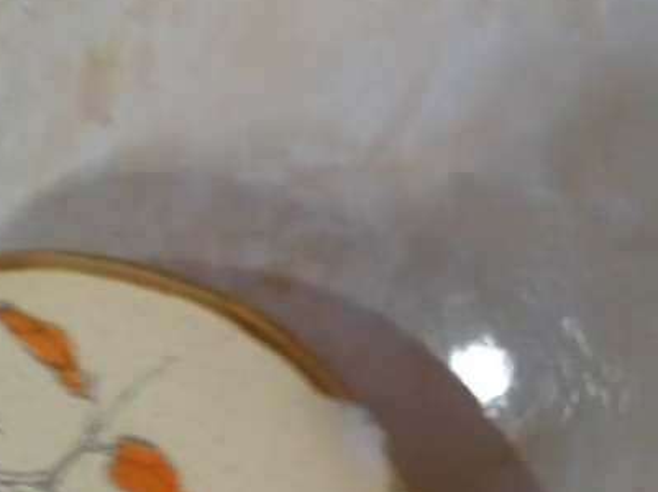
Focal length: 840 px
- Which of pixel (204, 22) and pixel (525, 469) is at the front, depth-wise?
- Pixel (525, 469)
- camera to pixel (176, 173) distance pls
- 18.6 cm
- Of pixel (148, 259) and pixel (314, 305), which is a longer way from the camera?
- Pixel (148, 259)
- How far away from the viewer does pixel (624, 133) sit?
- 13.5 cm
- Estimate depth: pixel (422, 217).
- 15.3 cm
